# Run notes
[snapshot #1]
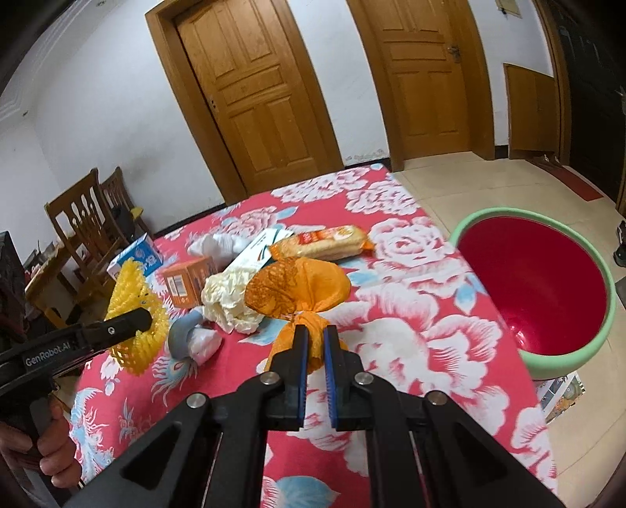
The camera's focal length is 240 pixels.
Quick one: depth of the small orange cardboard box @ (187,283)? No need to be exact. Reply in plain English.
About 222 millimetres from the camera.

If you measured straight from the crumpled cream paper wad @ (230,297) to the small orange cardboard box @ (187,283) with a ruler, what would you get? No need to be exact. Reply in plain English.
65 millimetres or so.

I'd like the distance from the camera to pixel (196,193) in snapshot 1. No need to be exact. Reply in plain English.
1773 millimetres, roughly.

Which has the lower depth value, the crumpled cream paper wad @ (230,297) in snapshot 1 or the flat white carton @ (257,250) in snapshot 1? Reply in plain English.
The crumpled cream paper wad, by the look of it.

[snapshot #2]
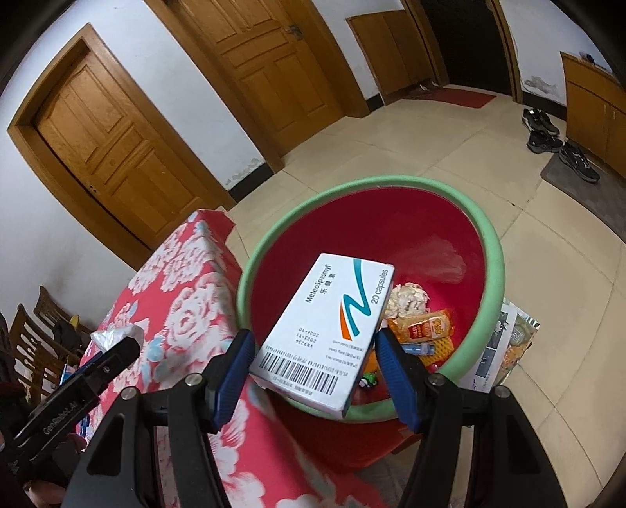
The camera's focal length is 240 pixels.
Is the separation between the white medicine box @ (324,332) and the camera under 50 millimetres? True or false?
False

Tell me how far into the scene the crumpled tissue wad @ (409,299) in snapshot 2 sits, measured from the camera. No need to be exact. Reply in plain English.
That's 361 millimetres.

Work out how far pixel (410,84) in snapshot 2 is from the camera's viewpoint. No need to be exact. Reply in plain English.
It's 1578 millimetres away.

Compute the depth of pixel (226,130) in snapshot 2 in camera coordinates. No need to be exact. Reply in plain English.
That's 1332 millimetres.

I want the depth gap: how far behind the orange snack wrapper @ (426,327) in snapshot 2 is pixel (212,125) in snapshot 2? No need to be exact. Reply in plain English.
That's about 938 millimetres.

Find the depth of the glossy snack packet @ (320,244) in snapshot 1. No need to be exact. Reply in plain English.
The depth is 228 millimetres.

